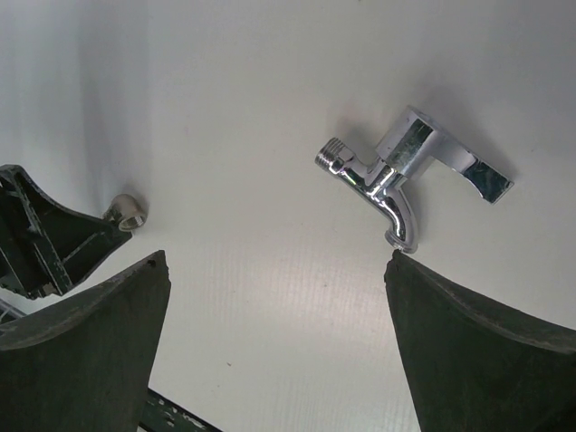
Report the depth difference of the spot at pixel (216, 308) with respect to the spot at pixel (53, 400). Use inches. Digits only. 9.8
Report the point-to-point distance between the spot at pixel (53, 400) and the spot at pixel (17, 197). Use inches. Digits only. 9.4
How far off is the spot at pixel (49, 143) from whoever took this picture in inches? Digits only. 16.1
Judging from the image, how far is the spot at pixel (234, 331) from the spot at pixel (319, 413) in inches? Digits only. 3.5
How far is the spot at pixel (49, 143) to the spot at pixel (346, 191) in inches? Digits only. 13.3
